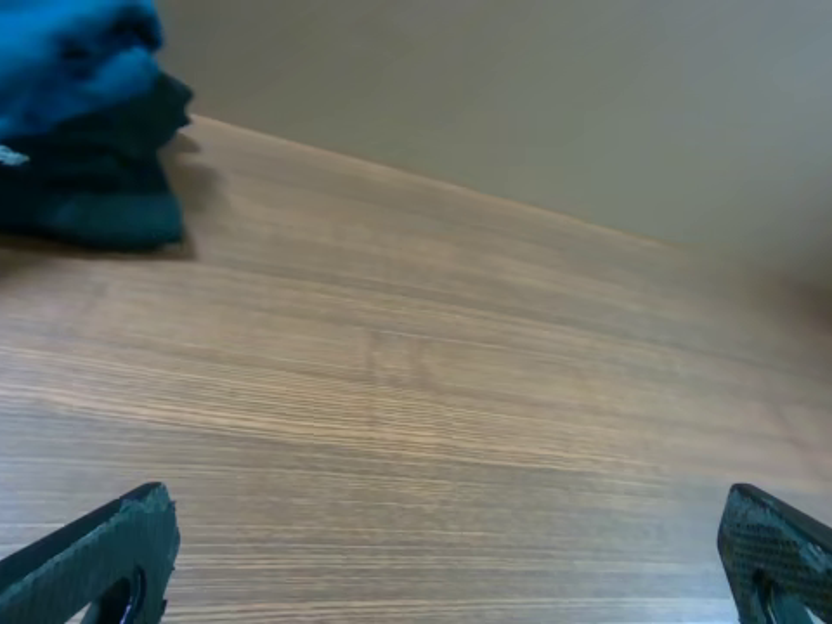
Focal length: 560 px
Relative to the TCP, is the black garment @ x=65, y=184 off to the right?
No
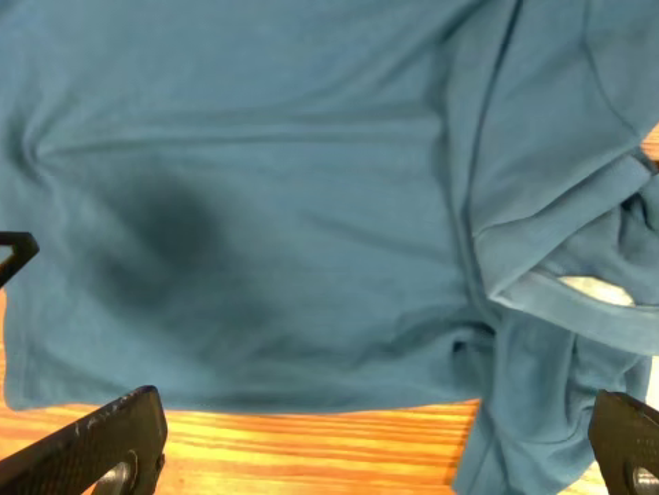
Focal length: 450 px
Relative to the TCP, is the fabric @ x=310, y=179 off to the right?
No
